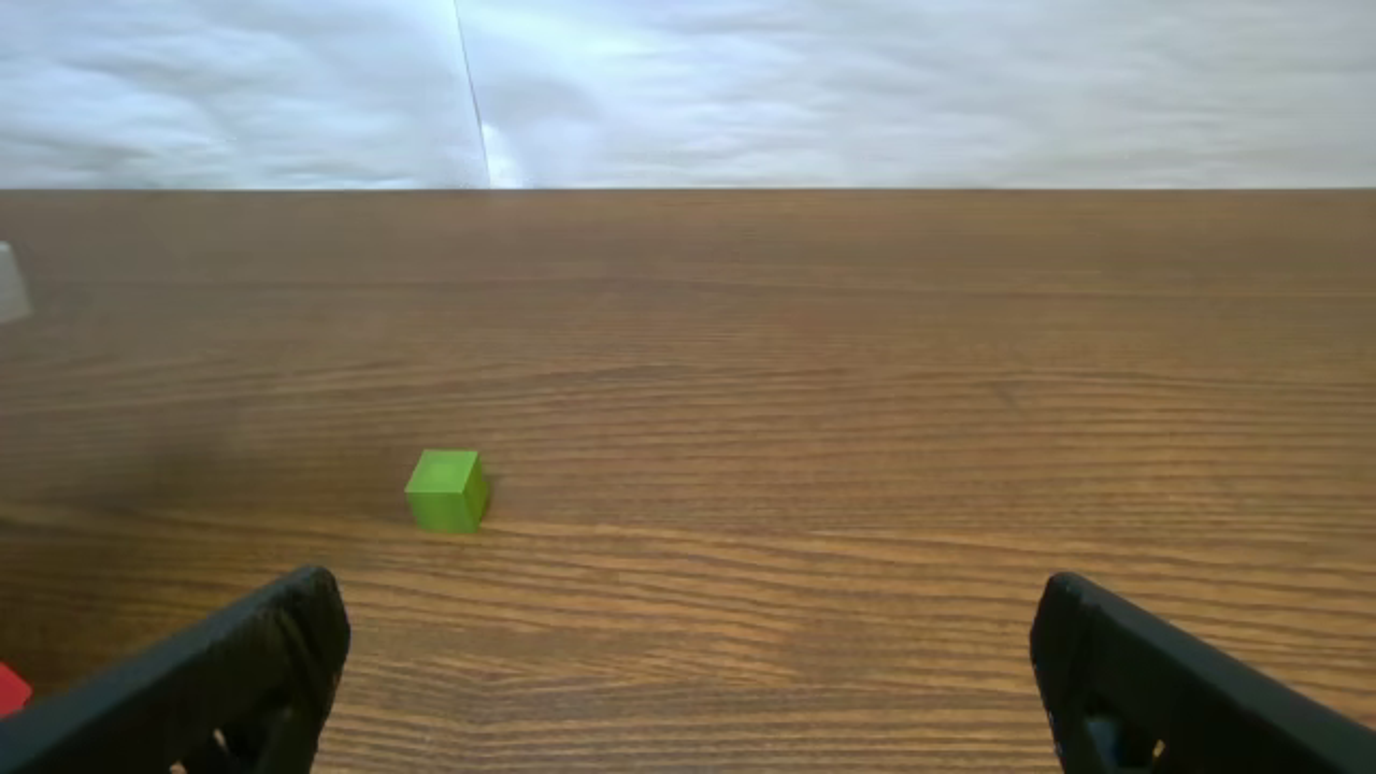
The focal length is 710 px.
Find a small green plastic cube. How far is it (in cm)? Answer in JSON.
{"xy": [446, 491], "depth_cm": 31.4}
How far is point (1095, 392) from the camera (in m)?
0.390
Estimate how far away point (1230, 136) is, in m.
0.578
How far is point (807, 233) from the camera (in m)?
0.553
